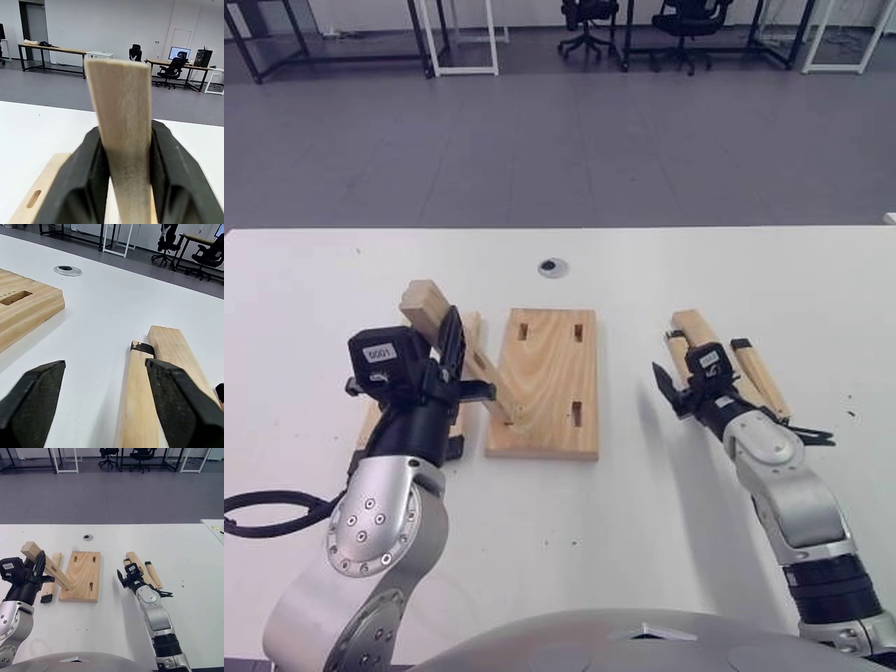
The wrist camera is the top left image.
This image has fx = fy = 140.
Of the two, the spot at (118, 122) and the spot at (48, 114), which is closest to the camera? The spot at (118, 122)
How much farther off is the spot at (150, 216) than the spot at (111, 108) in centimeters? 2.6 centimeters
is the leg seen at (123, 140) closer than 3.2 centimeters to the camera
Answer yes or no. No
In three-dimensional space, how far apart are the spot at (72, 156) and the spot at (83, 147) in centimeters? 0.6 centimeters
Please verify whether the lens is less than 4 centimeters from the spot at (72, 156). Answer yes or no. No
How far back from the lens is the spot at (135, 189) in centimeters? 7.5 centimeters
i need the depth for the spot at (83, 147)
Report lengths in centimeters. 6.4 centimeters
